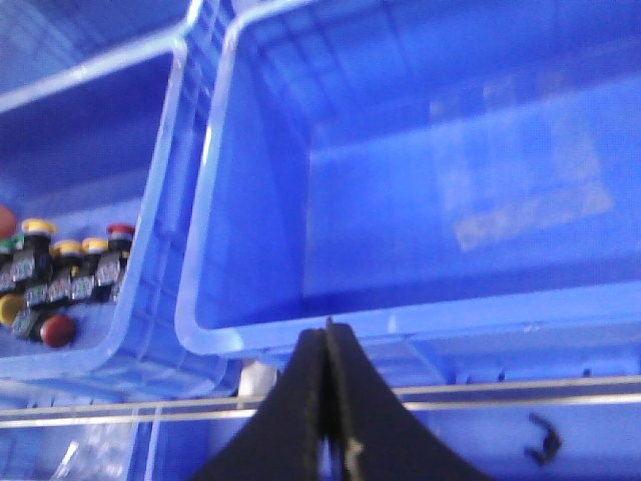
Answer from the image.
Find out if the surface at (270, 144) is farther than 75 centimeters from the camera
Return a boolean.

False

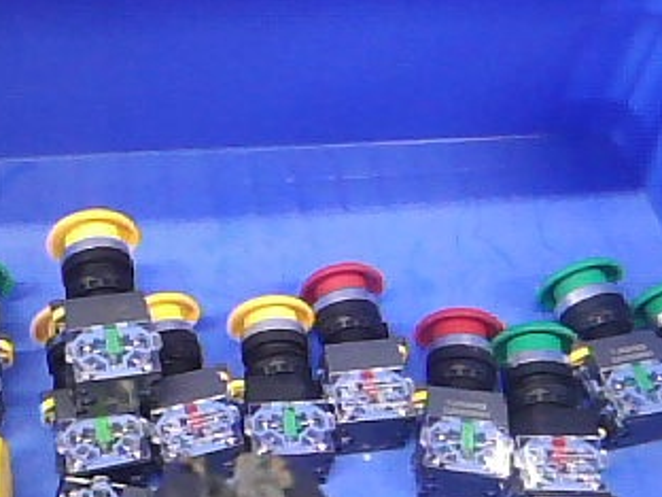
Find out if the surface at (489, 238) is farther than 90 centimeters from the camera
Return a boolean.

False

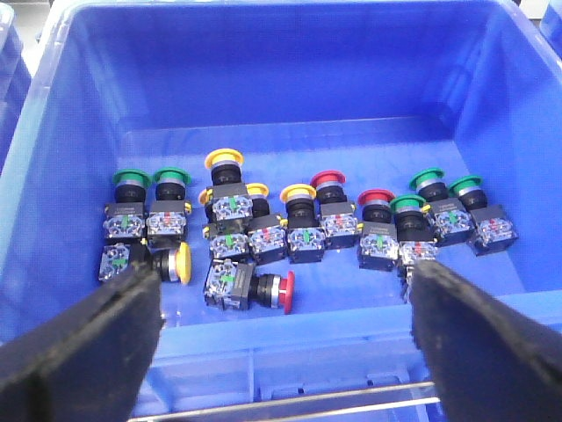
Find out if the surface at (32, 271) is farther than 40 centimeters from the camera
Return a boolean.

False

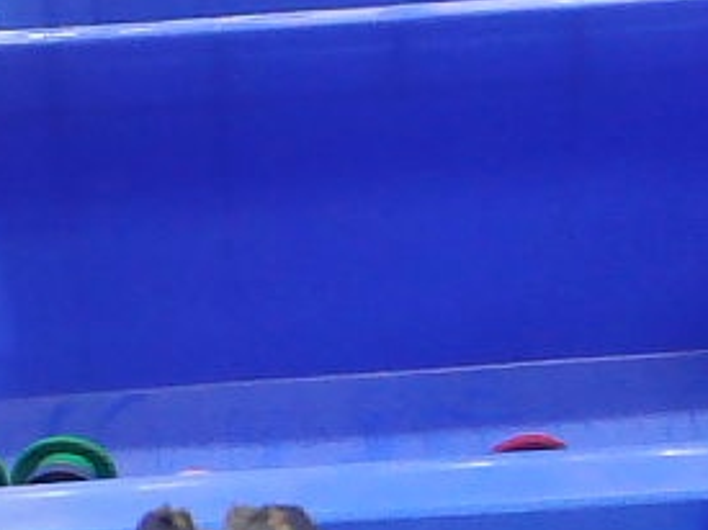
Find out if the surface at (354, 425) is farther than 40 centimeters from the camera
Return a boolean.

True

